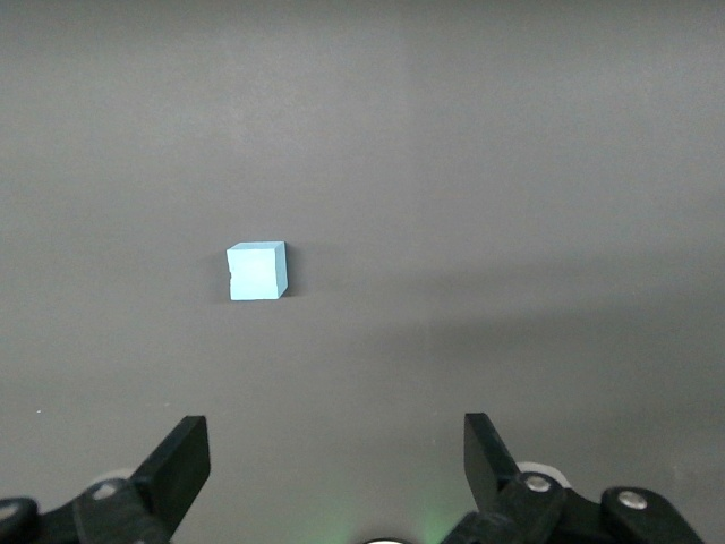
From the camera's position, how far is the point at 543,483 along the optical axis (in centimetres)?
10.3

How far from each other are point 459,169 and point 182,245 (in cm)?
36.9

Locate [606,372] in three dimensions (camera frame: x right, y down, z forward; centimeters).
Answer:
(33.8, 13.4, 61.3)

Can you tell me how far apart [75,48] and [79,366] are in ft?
1.350

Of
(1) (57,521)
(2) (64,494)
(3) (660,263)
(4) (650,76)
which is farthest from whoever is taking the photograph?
(2) (64,494)

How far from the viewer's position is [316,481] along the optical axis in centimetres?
65.3

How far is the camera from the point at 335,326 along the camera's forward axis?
0.598 meters

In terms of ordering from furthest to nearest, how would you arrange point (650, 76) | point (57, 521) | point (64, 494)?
point (64, 494)
point (650, 76)
point (57, 521)

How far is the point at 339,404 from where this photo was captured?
624 millimetres

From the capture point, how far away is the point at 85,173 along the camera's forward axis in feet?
1.804

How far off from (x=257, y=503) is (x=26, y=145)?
0.582m

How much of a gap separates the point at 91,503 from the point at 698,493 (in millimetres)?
839

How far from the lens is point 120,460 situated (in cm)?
64.4

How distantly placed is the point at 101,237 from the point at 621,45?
68.8 cm

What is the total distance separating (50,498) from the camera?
0.658 meters

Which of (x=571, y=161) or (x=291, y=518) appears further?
(x=291, y=518)

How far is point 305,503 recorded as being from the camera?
662mm

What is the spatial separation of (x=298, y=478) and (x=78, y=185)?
0.504 metres

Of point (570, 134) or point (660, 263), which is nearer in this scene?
point (570, 134)

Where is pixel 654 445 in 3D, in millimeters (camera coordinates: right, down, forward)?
(423, 248, 639)

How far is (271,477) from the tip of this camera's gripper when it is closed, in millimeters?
558

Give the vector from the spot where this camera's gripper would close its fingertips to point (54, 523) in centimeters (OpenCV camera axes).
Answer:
(-6.2, -0.5, -6.3)

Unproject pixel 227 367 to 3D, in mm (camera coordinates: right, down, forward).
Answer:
(-194, 127, 611)

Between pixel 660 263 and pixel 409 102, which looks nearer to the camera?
pixel 409 102

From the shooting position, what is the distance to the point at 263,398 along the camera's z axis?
0.622 metres

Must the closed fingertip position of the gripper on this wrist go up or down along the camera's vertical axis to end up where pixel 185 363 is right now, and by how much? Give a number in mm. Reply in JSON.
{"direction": "down", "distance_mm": 58}

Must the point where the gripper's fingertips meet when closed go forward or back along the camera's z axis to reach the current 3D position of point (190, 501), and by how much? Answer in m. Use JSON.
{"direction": "back", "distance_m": 0.031}
